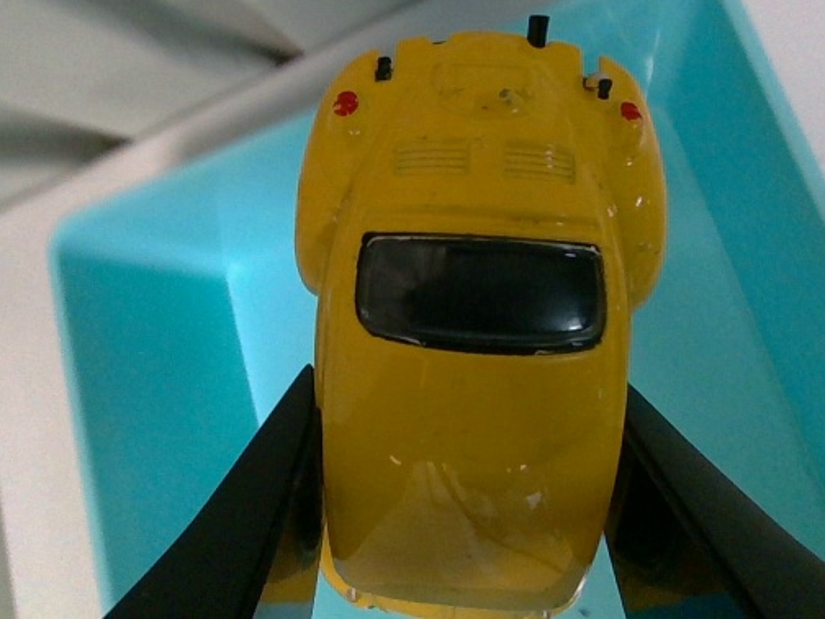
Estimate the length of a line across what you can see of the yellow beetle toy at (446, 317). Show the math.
Actual size ~ 3.5 cm
Endpoints: (318, 317), (629, 317)
Apparent size = 629 - 318 = 311 px
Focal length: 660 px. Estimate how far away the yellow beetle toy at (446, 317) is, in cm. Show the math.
Distance from the camera = focal length * actual size / apparent size = 660 * 3.5 / 311 = 7.4 cm
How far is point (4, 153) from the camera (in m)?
0.327
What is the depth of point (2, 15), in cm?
21.0
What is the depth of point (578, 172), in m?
0.073
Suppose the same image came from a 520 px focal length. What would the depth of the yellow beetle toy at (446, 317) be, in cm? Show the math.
Distance from the camera = focal length * actual size / apparent size = 520 * 3.5 / 311 = 5.9 cm
